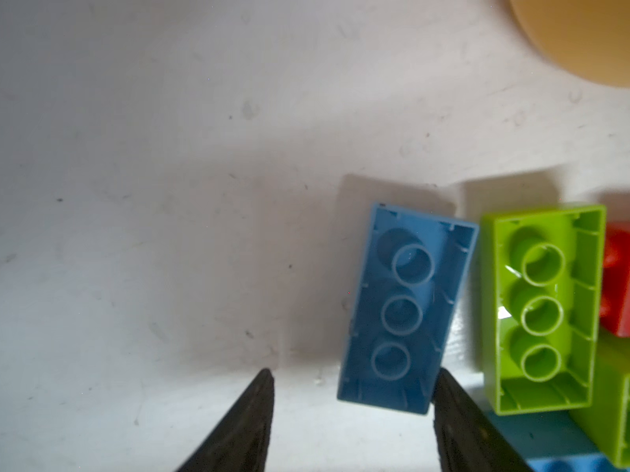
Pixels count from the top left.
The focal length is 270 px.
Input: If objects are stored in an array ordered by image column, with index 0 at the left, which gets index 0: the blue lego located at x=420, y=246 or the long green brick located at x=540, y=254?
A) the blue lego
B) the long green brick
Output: A
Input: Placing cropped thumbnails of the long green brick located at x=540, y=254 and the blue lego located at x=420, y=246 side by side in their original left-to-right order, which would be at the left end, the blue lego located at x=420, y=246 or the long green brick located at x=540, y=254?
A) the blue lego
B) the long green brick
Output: A
